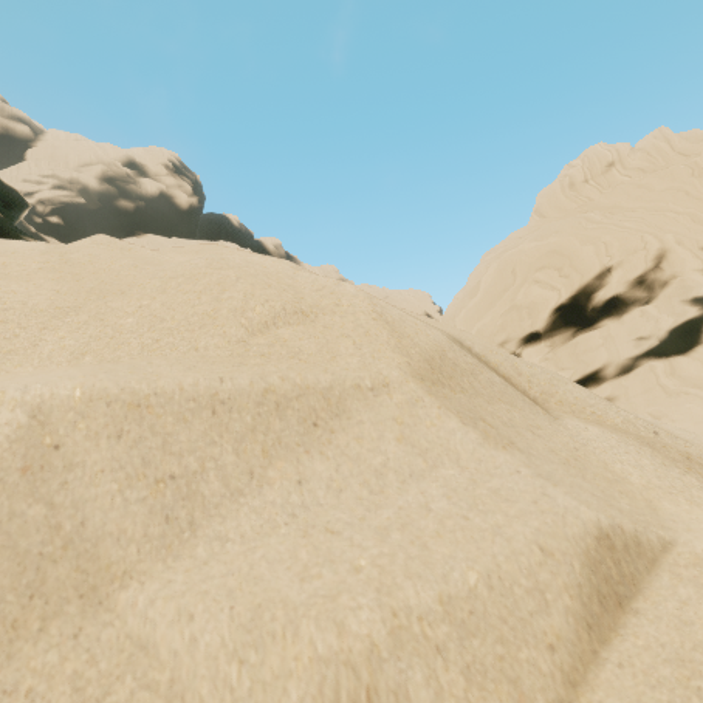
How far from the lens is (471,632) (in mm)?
470

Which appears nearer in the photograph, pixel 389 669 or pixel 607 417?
pixel 389 669

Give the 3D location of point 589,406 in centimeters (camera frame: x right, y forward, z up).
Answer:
(58, 120, -14)

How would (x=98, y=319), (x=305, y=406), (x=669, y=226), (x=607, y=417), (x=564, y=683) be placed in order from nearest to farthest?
(x=564, y=683), (x=305, y=406), (x=98, y=319), (x=607, y=417), (x=669, y=226)

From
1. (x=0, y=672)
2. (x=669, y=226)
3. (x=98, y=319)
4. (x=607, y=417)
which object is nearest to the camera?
(x=0, y=672)

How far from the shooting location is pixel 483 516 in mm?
591

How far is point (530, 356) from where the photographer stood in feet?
106

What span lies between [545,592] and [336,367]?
0.46 m

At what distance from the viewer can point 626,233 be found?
32.0 metres

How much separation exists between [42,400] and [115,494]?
0.54 ft

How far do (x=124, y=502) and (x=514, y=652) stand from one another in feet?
1.42

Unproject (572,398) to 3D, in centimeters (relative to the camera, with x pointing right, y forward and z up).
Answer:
(55, 123, -12)

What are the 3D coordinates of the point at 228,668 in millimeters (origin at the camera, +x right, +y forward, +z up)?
(-109, 434, -282)

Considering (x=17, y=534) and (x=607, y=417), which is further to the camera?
(x=607, y=417)

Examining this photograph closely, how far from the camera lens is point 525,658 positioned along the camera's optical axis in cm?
46

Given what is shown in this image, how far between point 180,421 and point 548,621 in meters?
0.49

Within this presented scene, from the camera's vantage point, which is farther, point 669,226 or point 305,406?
point 669,226

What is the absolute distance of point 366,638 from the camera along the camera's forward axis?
17.5 inches

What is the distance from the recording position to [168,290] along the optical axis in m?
1.12

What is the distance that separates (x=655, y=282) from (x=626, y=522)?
36.0m

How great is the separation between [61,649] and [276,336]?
596 millimetres

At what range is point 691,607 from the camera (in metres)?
0.53

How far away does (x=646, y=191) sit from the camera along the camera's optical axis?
39940 millimetres
